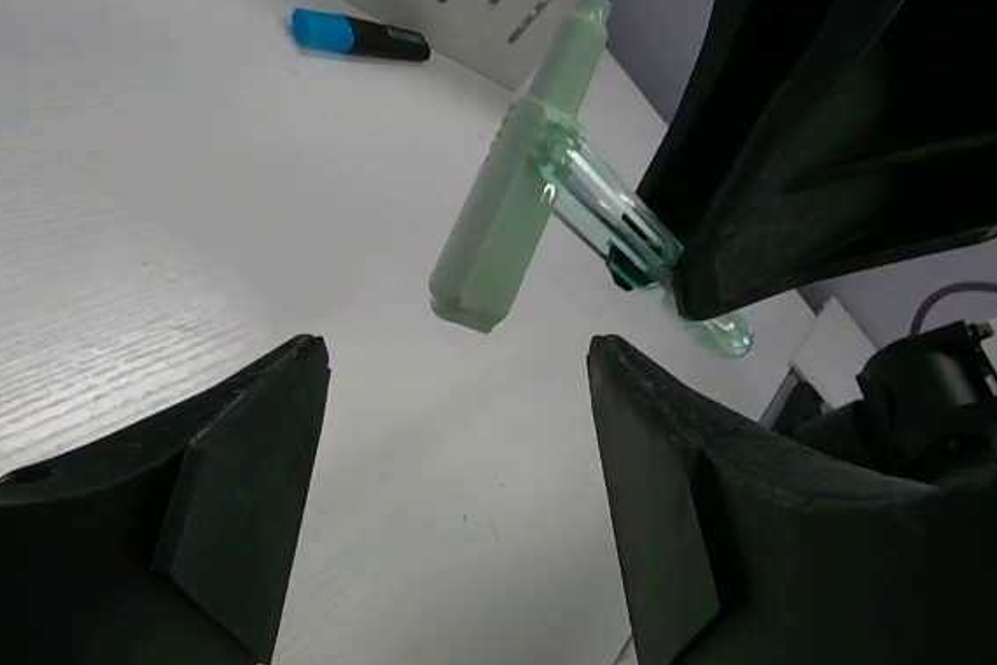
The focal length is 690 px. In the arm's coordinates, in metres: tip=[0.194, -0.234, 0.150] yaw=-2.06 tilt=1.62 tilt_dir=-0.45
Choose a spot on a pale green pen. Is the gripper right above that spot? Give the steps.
Pale green pen: at (541, 167)
Where the gripper would land: (455, 346)
Offset right in the picture ≈ -0.005 m, after correcting for the viewing angle (in raw pixels, the point is right of the landing spot)
Offset up in the picture ≈ 0.018 m
Picture right, in the arm's axes = (cos(yaw), sin(yaw)) = (cos(-2.06), sin(-2.06)) = (-0.470, -0.883)
Picture up, in the arm's axes = (-sin(yaw), cos(yaw)) = (0.883, -0.470)
Move = offset right × picture right + offset up × picture up = -0.005 × (-0.470, -0.883) + 0.018 × (0.883, -0.470) = (0.018, -0.004) m
New position = tip + move = (0.194, -0.234) + (0.018, -0.004) = (0.212, -0.238) m
Distance to move = √(0.018² + (-0.004)²) = 0.018 m
Lined up (within 0.02 m)? 0.018 < 0.02, so yes
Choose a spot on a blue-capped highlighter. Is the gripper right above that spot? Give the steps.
Blue-capped highlighter: at (320, 30)
Where the gripper would land: (455, 346)
Offset right in the picture ≈ -0.027 m
Offset up in the picture ≈ 0.296 m
Picture right, in the arm's axes = (cos(yaw), sin(yaw)) = (cos(-2.06), sin(-2.06)) = (-0.470, -0.883)
Picture up, in the arm's axes = (-sin(yaw), cos(yaw)) = (0.883, -0.470)
Move = offset right × picture right + offset up × picture up = -0.027 × (-0.470, -0.883) + 0.296 × (0.883, -0.470) = (0.274, -0.115) m
New position = tip + move = (0.194, -0.234) + (0.274, -0.115) = (0.468, -0.349) m
Distance to move = √(0.274² + (-0.115)²) = 0.297 m
Lined up (within 0.02 m)? 0.297 ≥ 0.02, so no
